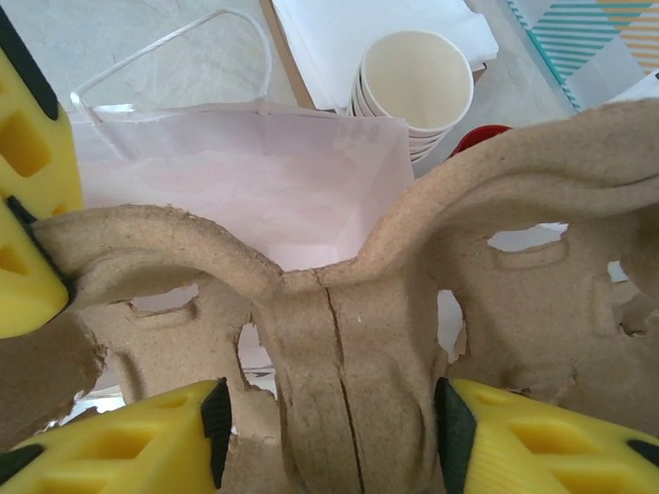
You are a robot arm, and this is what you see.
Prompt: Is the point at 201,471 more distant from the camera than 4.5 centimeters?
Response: Yes

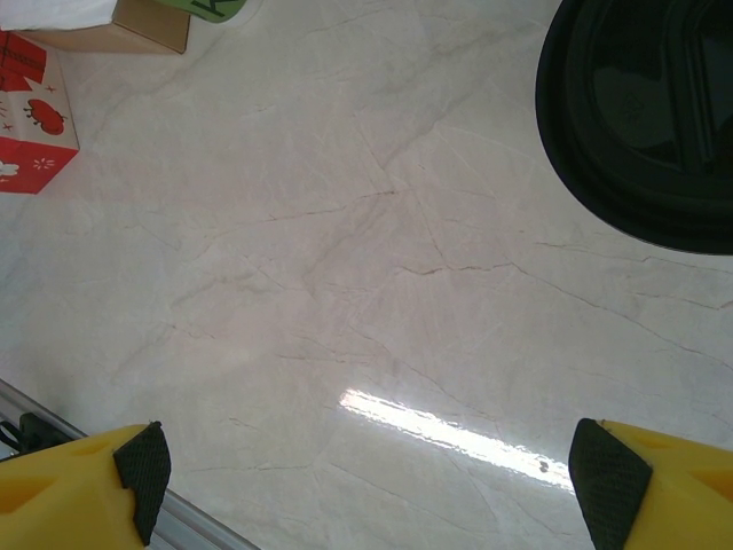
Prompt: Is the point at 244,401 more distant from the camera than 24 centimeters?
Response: Yes

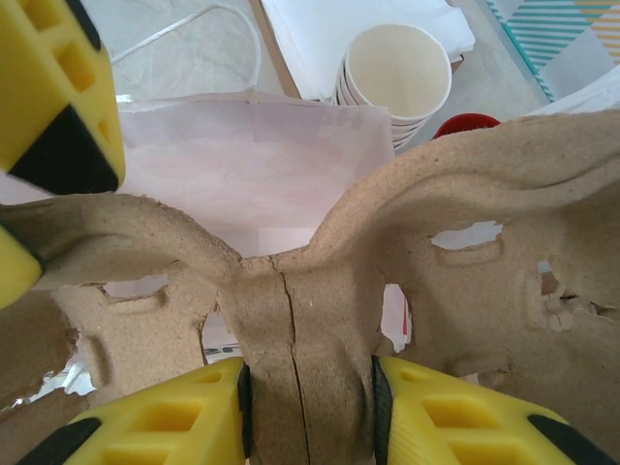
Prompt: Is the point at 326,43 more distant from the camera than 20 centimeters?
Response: Yes

